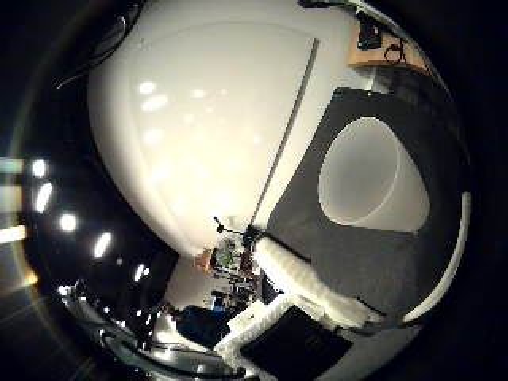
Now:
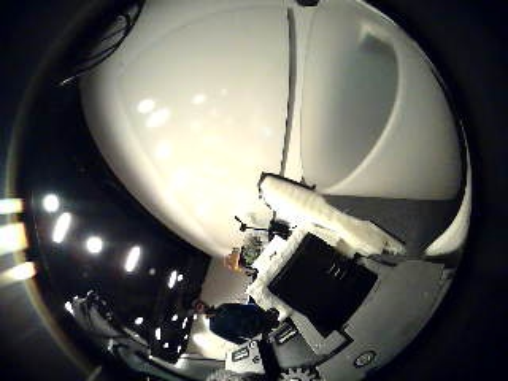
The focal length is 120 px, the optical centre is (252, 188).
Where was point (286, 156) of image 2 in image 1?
[274, 168]
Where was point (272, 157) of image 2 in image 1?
[258, 167]
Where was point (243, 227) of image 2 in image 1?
[220, 229]
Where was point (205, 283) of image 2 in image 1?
[170, 281]
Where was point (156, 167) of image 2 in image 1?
[143, 153]
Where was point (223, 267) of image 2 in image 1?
[191, 266]
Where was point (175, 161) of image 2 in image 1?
[165, 151]
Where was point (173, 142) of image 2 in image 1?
[168, 132]
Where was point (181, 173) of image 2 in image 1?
[168, 165]
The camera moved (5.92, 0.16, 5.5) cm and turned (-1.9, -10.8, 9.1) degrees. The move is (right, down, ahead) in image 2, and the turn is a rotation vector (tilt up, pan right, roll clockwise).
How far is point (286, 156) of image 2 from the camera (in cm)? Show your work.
In image 1: (274, 168)
Lens distortion: small
Corrected for the turn = (274, 168) rotated by (1.9, 10.8, -9.1) degrees = (295, 157)
Parallax in x = 295 - 286 = 9 px, too small to triangulate
Depth ≈ 68.2 cm
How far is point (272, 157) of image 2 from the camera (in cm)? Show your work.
In image 1: (258, 167)
Lens distortion: small
Corrected for the turn = (258, 167) rotated by (1.9, 10.8, -9.1) degrees = (277, 160)
Parallax in x = 277 - 272 = 5 px, too small to triangulate
Depth ≈ 71.0 cm
